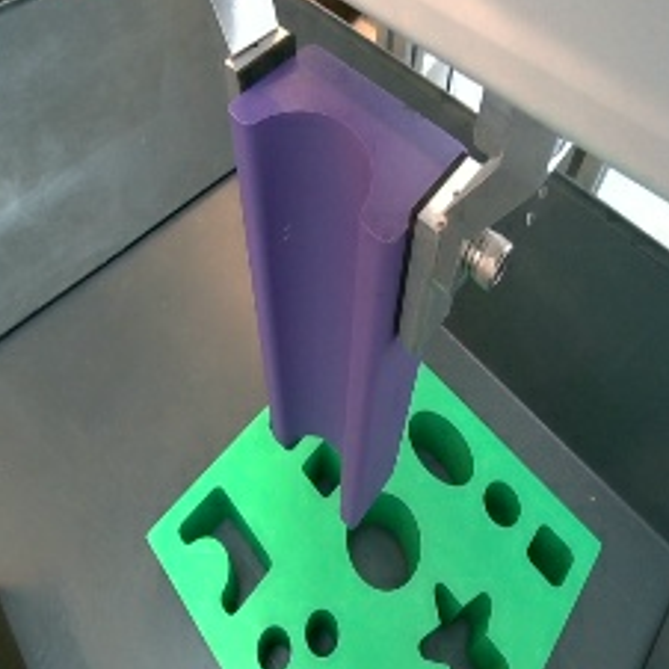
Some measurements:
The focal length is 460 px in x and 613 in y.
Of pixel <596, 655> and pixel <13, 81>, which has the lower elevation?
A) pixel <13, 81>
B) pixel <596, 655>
B)
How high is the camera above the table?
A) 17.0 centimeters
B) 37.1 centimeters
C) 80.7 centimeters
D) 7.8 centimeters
B)
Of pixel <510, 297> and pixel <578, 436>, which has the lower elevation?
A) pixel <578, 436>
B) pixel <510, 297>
A)
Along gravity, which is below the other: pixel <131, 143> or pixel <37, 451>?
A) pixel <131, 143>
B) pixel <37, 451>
B)
